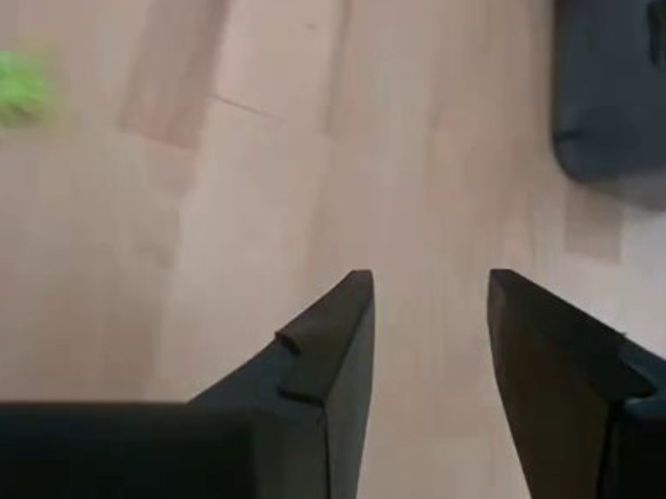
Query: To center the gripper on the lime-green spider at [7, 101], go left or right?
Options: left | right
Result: left
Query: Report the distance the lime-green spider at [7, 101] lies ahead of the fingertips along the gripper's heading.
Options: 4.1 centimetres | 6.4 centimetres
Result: 6.4 centimetres
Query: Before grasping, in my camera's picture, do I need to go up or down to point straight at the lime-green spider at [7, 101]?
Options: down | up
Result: up
